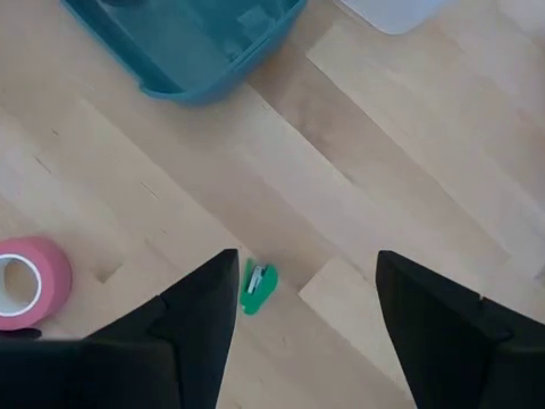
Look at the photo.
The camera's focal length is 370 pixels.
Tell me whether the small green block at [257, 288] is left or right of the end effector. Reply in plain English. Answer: Left, I think.
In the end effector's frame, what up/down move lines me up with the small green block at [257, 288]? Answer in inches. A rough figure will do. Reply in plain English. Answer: Move 4 inches down.
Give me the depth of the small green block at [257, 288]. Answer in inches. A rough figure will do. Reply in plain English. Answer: Depth: 11 inches.
